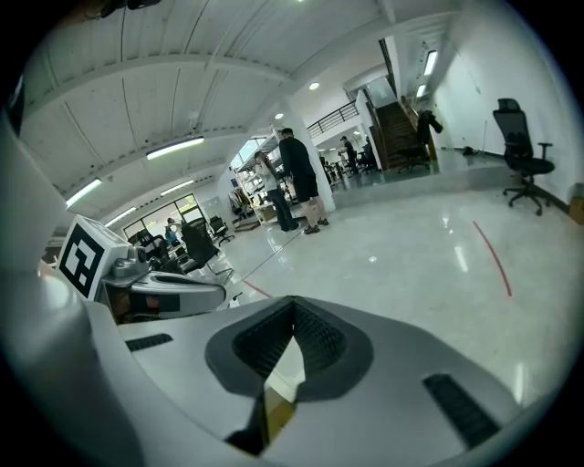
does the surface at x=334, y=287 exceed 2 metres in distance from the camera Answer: no
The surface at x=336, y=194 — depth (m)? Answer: 2.75
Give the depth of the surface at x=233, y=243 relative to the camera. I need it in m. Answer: 3.98
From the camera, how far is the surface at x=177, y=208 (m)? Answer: 4.42
